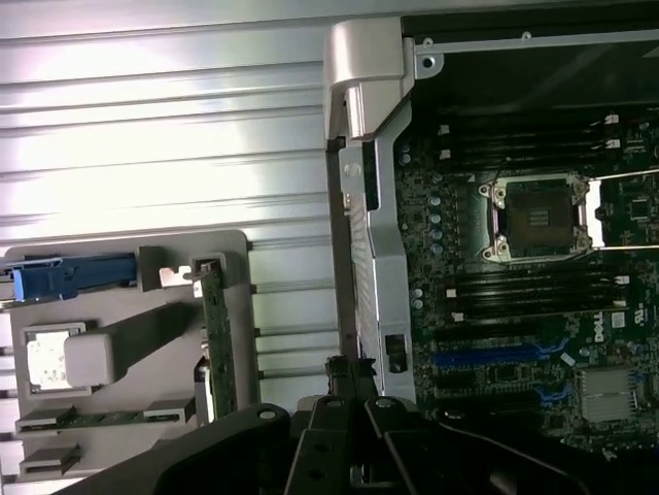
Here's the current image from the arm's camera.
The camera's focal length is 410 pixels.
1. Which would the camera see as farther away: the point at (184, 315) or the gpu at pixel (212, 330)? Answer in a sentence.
Of the point at (184, 315) and the gpu at pixel (212, 330), the one farther from the camera is the point at (184, 315).
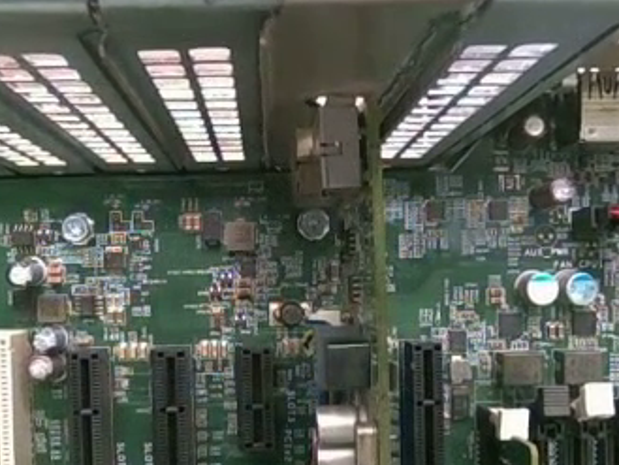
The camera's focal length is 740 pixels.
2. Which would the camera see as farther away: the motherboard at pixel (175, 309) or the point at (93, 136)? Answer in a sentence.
Of the motherboard at pixel (175, 309) and the point at (93, 136), the one farther from the camera is the motherboard at pixel (175, 309).
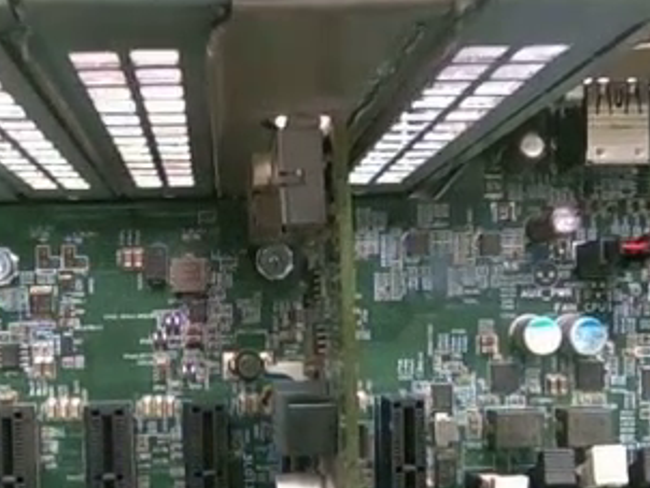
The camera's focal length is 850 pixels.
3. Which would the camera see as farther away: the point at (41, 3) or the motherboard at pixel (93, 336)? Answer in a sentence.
Of the point at (41, 3) and the motherboard at pixel (93, 336), the one farther from the camera is the motherboard at pixel (93, 336).
